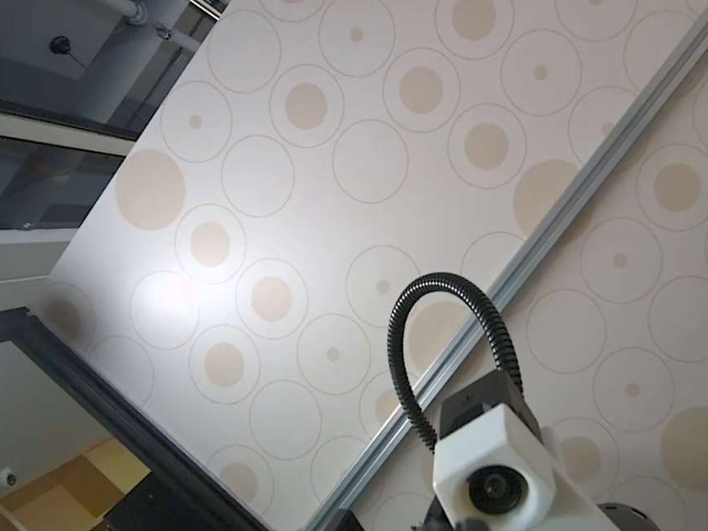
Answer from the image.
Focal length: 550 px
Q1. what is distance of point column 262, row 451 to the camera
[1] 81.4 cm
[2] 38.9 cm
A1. [1]

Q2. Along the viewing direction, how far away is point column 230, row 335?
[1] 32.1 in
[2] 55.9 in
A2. [1]

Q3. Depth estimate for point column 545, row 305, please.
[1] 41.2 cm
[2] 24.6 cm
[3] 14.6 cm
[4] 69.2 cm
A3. [4]

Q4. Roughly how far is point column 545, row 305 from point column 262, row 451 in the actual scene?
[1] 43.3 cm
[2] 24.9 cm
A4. [1]

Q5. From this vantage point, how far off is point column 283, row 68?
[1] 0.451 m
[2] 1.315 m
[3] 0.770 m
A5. [3]

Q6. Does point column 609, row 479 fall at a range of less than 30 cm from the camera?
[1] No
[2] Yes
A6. [1]

